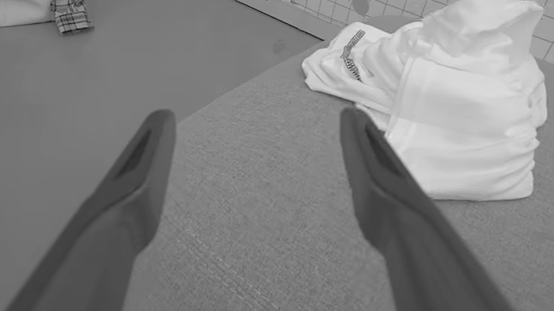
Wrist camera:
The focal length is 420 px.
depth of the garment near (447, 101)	0.330 m
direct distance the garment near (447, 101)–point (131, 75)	0.886 m
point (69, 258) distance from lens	0.071 m
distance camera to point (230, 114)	0.373 m
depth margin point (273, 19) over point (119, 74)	0.366 m
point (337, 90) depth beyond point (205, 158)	0.067 m
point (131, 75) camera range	1.041 m
